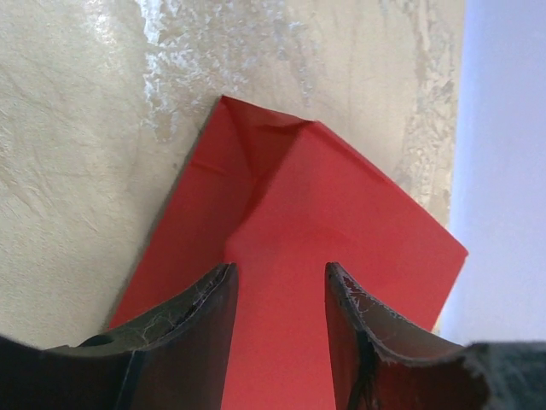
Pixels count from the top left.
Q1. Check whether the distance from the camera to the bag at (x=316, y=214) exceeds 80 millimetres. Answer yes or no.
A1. yes

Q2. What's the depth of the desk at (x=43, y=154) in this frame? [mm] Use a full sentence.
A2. The desk at (x=43, y=154) has a depth from the camera of 170 millimetres.

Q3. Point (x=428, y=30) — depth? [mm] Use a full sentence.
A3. Point (x=428, y=30) is at a depth of 324 millimetres.

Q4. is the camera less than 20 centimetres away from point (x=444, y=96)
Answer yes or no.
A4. no

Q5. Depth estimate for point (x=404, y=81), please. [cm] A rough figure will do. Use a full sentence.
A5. The camera sees point (x=404, y=81) at a depth of 32 centimetres.

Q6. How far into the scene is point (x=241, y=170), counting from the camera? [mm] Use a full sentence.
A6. The distance from the camera to point (x=241, y=170) is 199 millimetres.

